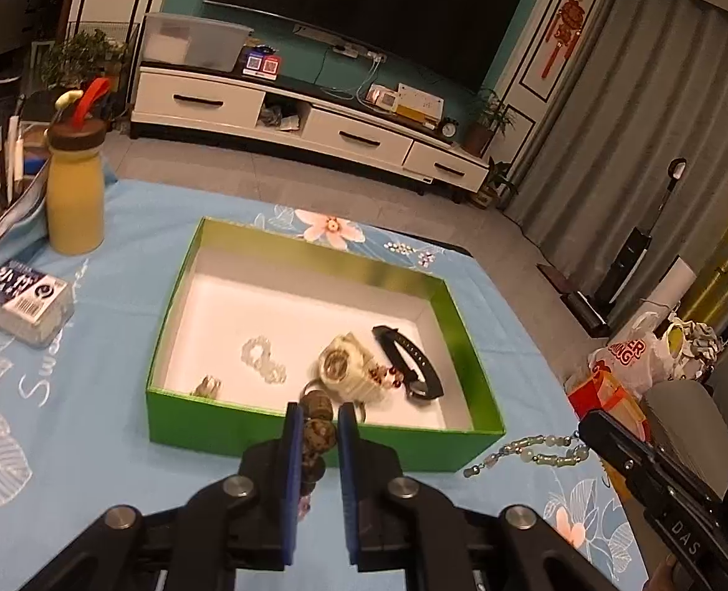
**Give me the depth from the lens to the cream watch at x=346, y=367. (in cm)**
32.6cm

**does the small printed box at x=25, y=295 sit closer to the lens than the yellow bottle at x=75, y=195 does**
Yes

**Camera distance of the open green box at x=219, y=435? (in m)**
0.231m

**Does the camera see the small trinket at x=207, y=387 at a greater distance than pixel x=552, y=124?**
No

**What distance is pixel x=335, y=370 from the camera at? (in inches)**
13.0in

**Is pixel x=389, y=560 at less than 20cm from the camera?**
Yes

